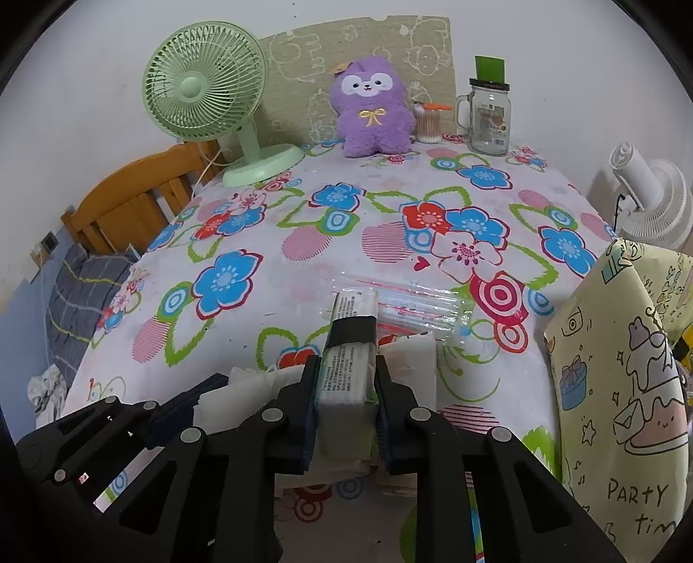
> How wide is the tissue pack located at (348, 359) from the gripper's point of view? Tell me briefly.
Looks like 2.0 centimetres.
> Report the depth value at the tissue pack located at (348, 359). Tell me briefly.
9.9 centimetres, roughly.
